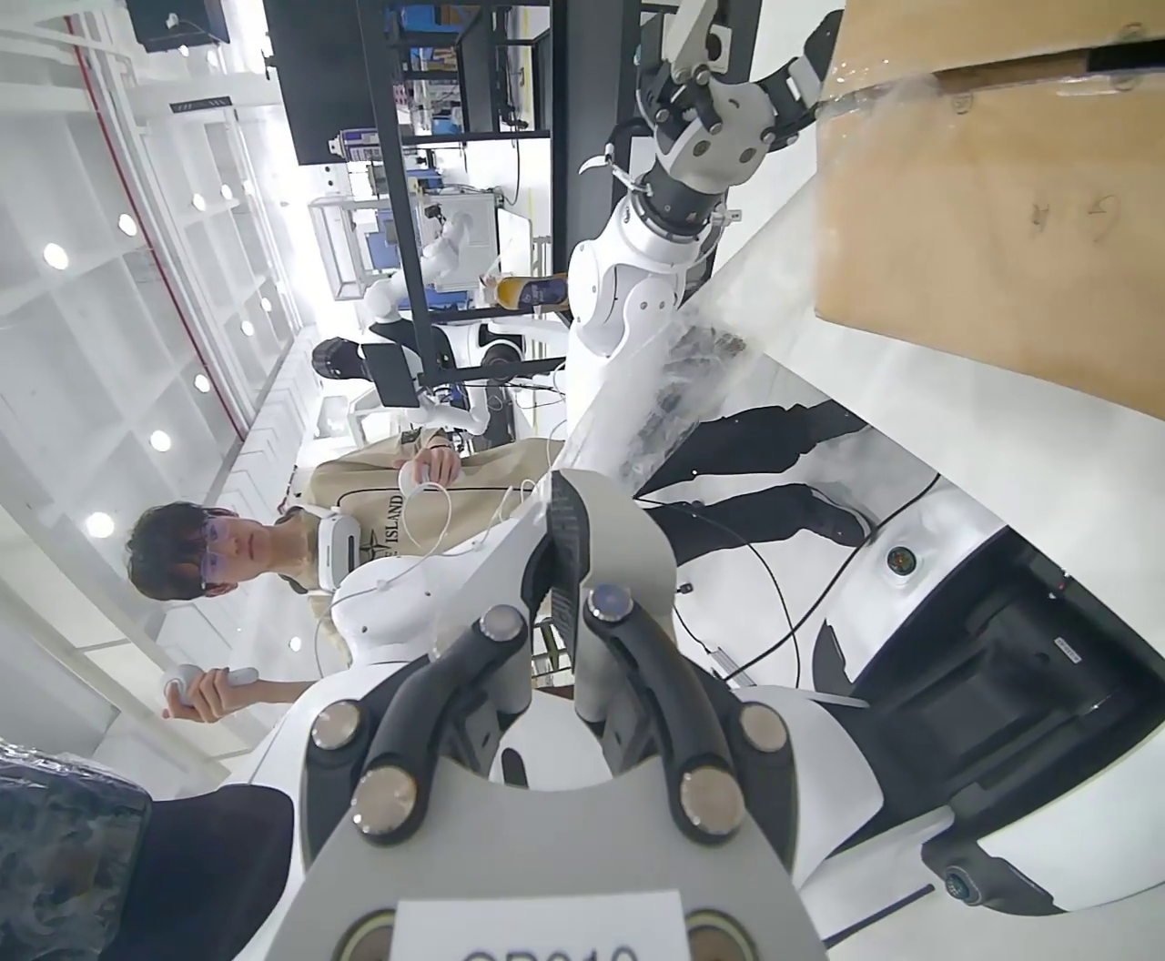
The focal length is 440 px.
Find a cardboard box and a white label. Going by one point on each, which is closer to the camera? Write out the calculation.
Cardboard box: at (887, 41), depth ≈ 20.8 cm
White label: at (604, 925), depth ≈ 4.7 cm
Comparison: 4.7 < 20.8
Closer: white label
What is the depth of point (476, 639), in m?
0.078
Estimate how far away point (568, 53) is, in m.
0.756
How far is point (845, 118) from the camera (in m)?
0.243
